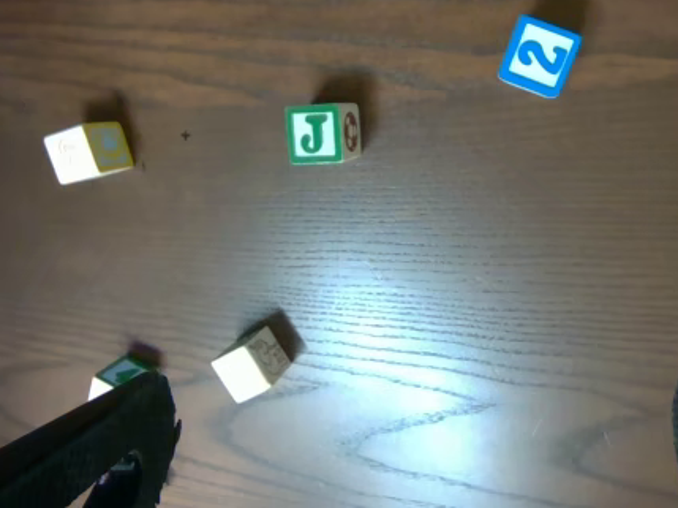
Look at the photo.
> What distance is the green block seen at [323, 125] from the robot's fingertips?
190 millimetres.
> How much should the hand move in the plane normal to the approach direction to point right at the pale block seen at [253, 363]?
Left 97 millimetres / down 131 millimetres.
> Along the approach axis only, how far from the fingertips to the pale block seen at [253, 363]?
168 millimetres.
